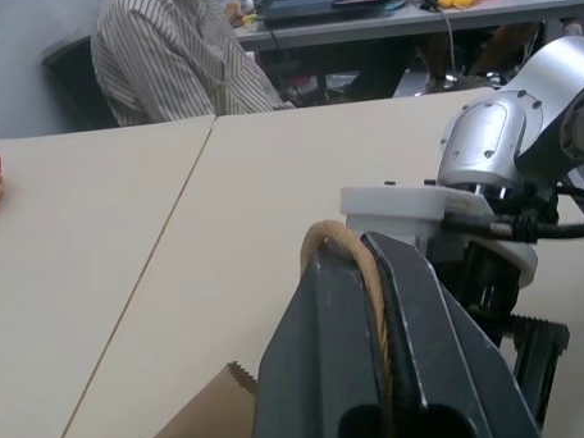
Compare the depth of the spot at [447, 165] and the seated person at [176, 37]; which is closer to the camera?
Pretty sure it's the spot at [447, 165].
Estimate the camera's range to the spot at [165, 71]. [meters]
It's about 0.902 m away.
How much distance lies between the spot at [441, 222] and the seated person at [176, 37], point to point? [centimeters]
I get 80.3 cm.
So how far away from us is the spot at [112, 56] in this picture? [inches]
Depth: 36.0 in.
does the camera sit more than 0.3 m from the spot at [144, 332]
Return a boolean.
true
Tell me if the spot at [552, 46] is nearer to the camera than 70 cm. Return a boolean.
true
